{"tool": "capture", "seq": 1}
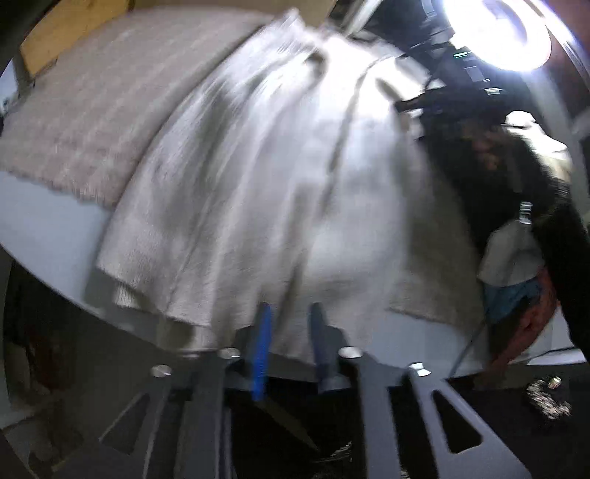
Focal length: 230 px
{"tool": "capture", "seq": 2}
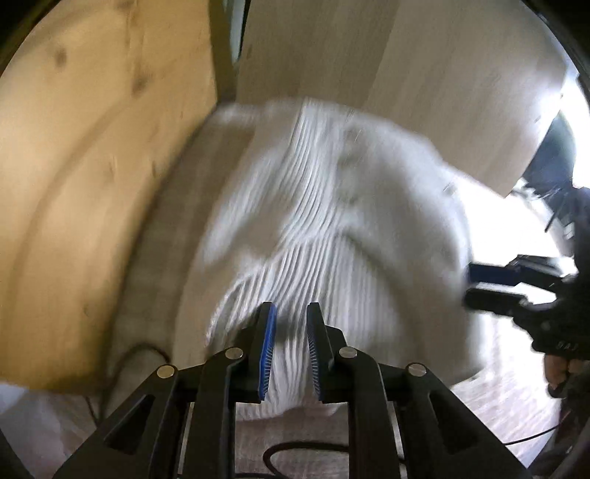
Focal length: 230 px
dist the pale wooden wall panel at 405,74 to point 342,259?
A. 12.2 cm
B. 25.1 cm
B
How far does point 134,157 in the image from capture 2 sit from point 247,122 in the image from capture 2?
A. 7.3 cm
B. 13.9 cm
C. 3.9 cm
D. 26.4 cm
B
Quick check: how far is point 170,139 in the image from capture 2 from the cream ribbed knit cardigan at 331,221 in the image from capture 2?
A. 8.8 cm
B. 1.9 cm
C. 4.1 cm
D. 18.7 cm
D
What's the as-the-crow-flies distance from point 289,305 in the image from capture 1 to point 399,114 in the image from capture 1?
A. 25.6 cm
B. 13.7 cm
A
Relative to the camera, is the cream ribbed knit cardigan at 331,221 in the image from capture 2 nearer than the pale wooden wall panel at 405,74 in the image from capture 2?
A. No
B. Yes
B
